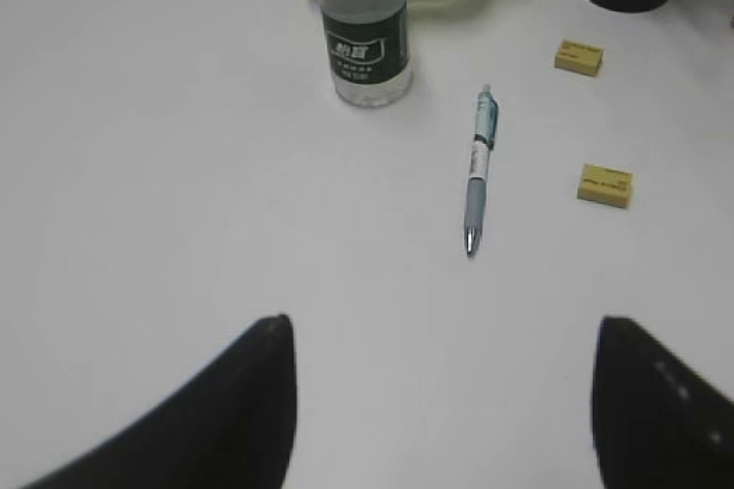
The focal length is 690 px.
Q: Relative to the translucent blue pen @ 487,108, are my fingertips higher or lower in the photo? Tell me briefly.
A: The fingertips are lower in the photo.
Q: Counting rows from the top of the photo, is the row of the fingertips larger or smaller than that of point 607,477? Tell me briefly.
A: The row number is smaller for the fingertips.
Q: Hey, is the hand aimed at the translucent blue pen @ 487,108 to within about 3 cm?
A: no
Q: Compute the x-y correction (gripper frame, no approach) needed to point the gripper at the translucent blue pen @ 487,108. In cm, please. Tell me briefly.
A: Go 3.8 cm right and 5.1 cm down.
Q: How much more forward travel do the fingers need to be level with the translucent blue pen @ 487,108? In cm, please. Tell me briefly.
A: 37.6 cm more.
